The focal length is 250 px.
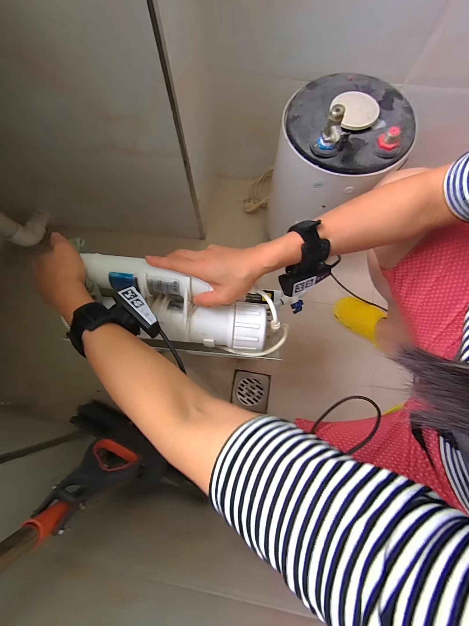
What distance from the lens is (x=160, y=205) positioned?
68.2 centimetres

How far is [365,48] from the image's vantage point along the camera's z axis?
1.902ft

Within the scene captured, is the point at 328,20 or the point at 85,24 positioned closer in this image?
the point at 85,24

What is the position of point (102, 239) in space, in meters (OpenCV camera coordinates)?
(-0.449, -0.248, 0.845)

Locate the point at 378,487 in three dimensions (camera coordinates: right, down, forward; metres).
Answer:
(0.072, 0.088, 0.130)

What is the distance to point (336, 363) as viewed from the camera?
71.0 centimetres

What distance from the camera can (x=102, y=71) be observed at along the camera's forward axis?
389mm

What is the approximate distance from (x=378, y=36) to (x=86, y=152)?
67.4 cm

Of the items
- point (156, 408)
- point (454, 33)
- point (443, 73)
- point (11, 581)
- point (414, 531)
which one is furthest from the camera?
point (443, 73)

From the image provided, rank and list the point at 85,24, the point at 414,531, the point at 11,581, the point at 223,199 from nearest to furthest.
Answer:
1. the point at 414,531
2. the point at 11,581
3. the point at 85,24
4. the point at 223,199

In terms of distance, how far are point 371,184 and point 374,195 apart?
0.199 meters

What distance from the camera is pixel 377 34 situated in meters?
0.555

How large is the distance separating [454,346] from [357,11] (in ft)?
2.231

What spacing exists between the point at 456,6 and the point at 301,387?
0.808 m

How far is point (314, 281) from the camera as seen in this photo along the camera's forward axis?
36.3 cm

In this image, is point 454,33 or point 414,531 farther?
point 454,33

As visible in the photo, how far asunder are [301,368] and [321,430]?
28.7 centimetres

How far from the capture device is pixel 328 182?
0.475 metres

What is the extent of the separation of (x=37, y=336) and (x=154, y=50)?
0.786 metres

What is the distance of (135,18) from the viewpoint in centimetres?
32.5

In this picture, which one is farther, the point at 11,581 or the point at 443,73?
the point at 443,73

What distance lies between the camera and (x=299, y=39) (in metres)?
0.572

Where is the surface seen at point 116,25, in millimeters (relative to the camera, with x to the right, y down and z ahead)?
(-157, -381, 333)
